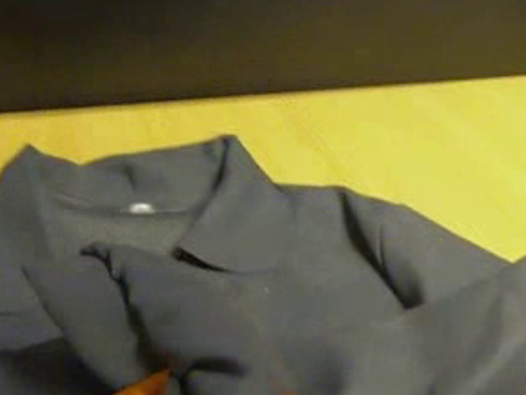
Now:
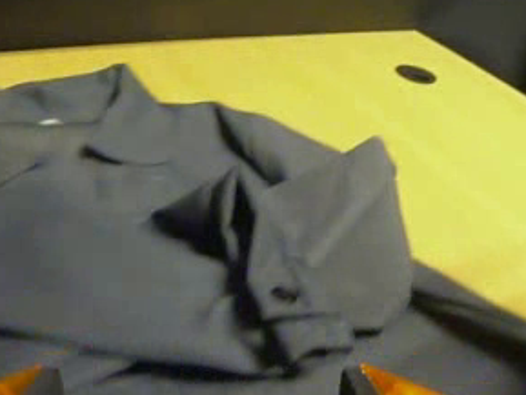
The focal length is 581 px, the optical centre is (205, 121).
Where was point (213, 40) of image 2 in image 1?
[344, 91]
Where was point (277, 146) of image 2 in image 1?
[415, 248]
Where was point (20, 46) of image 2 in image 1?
[121, 99]
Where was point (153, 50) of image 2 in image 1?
[274, 105]
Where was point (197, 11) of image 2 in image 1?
[325, 61]
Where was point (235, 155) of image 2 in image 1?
[362, 259]
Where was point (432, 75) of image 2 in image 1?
out of view
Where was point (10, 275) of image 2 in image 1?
out of view
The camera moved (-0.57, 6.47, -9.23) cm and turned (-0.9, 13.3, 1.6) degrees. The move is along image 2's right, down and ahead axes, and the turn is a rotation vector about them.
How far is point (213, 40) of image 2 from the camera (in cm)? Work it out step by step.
Same point in image 1: (344, 91)
Lens distortion: too large to triangulate
Depth: about 68.4 cm
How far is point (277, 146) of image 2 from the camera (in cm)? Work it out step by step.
Same point in image 1: (415, 248)
Lens distortion: too large to triangulate
Depth: about 48.9 cm
